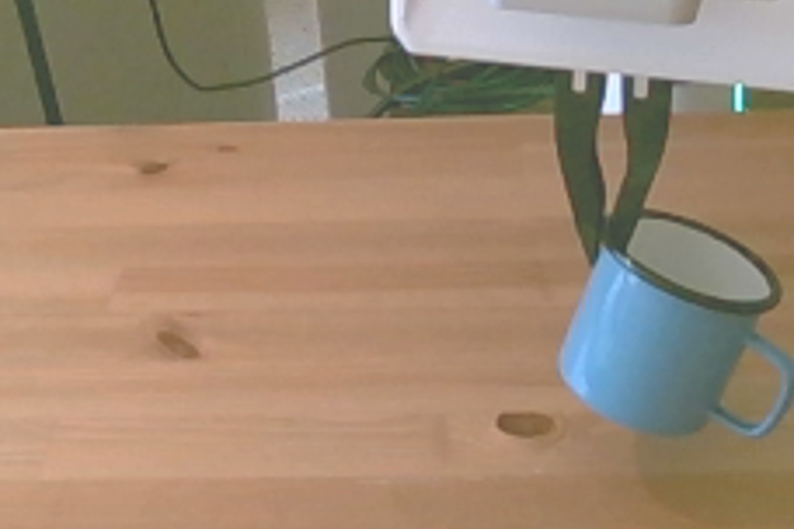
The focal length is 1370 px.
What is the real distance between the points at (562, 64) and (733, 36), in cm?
7.8
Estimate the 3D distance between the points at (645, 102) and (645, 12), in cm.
4.4
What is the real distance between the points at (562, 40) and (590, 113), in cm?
3.8
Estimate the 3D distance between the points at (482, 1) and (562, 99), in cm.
5.7
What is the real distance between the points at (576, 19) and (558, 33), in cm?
1.0
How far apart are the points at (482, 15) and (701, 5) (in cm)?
9.6
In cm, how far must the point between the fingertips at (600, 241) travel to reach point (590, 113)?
7.0
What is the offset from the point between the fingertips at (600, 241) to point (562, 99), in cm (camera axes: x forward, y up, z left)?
-3.7, 6.5, 2.1
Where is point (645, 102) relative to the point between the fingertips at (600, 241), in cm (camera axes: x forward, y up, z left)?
-4.8, 6.2, -1.5
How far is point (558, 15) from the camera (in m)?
0.593
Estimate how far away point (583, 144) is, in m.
0.623
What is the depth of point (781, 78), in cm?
57.7
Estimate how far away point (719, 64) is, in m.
0.581
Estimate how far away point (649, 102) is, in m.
0.605
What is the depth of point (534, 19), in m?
0.597
